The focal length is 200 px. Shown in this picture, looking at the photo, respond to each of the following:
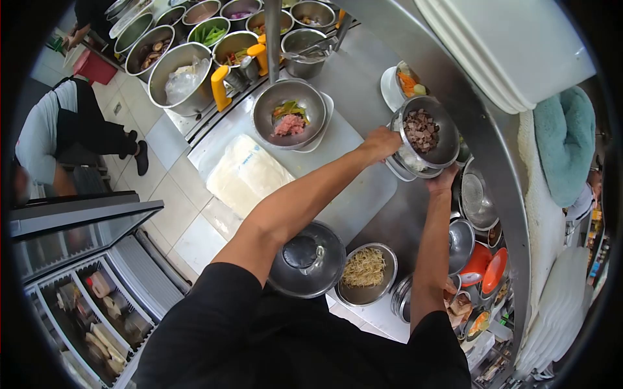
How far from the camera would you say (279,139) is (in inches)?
17.01

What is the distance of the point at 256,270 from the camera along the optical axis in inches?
8.48

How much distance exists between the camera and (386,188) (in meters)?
0.475

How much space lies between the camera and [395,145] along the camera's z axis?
1.137ft

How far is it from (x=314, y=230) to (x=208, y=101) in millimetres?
420

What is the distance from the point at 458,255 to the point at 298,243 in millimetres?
505

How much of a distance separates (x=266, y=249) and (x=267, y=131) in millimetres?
264

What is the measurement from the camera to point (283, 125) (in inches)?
16.12

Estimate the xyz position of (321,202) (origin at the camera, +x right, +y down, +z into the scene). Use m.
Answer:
(0.013, 0.019, 0.313)

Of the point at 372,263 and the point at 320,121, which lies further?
the point at 372,263

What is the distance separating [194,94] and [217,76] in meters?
0.086

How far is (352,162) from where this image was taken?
0.326 meters

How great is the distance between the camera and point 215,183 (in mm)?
410

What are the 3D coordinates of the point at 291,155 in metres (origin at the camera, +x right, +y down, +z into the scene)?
(-0.048, -0.078, 0.445)

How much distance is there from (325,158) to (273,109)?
0.170m

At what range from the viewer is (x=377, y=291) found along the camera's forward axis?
1.491ft

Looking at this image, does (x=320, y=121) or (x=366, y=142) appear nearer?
(x=366, y=142)

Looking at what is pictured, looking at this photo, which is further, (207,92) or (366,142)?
(207,92)

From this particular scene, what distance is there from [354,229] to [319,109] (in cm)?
28.8

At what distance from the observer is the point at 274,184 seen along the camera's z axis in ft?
1.400

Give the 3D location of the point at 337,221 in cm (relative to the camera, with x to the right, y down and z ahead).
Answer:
(5.9, 7.4, 45.8)
